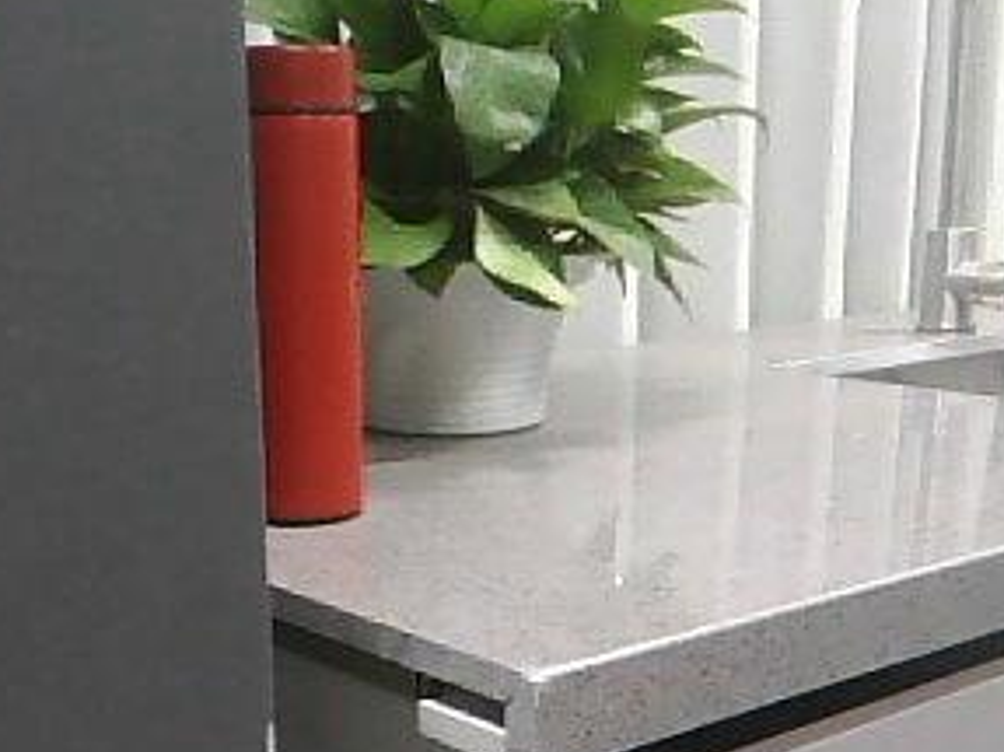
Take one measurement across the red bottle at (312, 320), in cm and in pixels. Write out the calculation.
Actual size ~ 23.7 cm
Edges: (303, 42), (319, 521)
Size in pixels = sqrt((319 - 303)**2 + (521 - 42)**2) = 479 px
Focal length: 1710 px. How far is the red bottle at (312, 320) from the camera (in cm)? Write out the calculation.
Depth = focal length * actual size / size in pixels = 1710 * 23.7 / 479 = 84.6 cm
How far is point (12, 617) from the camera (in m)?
0.461
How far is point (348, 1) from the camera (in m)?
1.075
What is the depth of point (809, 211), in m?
1.700
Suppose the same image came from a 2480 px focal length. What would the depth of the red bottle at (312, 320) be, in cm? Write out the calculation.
Depth = focal length * actual size / size in pixels = 2480 * 23.7 / 479 = 122.7 cm
